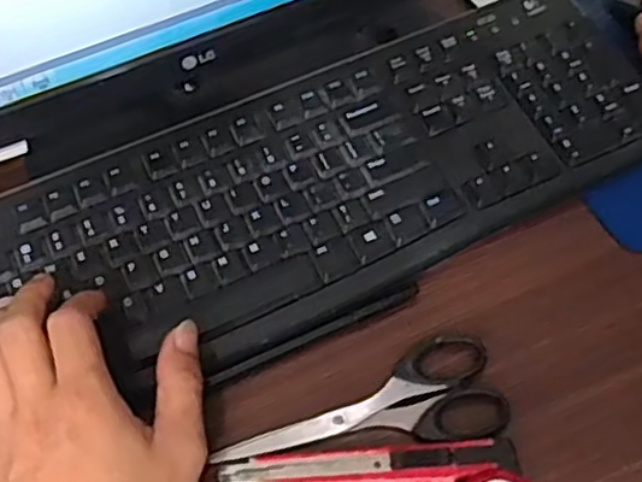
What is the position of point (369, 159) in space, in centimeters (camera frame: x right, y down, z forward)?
(2.9, -4.9, 47.9)

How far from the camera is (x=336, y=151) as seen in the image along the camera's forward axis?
48.3 centimetres

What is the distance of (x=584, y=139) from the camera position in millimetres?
485

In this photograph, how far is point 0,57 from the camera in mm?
427

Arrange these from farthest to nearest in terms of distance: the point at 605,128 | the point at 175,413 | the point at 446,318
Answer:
the point at 605,128 → the point at 446,318 → the point at 175,413

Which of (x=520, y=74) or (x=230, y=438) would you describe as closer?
(x=230, y=438)

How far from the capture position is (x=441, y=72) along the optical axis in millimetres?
510

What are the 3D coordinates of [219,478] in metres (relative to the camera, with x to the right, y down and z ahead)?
(-0.051, 0.120, 0.405)

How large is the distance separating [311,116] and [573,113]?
0.16 metres

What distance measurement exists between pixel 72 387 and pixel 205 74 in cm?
26.1

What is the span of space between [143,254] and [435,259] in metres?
0.17

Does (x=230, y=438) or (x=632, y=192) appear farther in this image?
(x=632, y=192)

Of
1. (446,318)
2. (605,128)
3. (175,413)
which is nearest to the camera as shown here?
(175,413)

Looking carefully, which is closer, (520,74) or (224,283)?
(224,283)

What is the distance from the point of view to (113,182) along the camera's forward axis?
1.559 ft

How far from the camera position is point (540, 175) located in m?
0.48

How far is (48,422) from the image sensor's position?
1.174ft

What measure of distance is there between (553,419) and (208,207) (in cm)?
22.2

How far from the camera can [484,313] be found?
0.44 metres

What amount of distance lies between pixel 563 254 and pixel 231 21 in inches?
9.23

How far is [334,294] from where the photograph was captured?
1.467 ft

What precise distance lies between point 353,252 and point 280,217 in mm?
48

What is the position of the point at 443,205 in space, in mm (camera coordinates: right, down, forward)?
(72, -21, 465)
